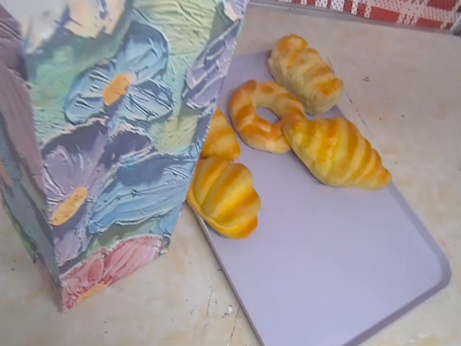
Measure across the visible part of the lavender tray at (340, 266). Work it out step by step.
Physical size ~ 24.0 cm
Opposite edges: (248, 147), (375, 333)
Apparent size = sqrt((375 - 248)**2 + (333 - 147)**2) = 225 px
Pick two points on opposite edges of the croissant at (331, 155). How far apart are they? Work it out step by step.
Physical size ~ 6.8 cm
Opposite edges: (311, 173), (358, 133)
Apparent size = sqrt((358 - 311)**2 + (173 - 133)**2) = 62 px
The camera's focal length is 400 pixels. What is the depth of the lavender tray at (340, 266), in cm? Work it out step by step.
Distance from the camera = focal length * physical size / apparent size = 400 * 24.0 / 225 = 42.7 cm
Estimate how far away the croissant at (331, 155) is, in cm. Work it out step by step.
Distance from the camera = focal length * physical size / apparent size = 400 * 6.8 / 62 = 43.9 cm
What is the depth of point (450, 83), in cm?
70.1
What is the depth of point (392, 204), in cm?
50.8
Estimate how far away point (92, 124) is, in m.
0.18
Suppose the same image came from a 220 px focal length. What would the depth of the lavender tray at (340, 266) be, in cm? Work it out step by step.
Distance from the camera = focal length * physical size / apparent size = 220 * 24.0 / 225 = 23.5 cm
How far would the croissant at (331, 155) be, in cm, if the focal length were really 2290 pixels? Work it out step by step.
Distance from the camera = focal length * physical size / apparent size = 2290 * 6.8 / 62 = 251.2 cm
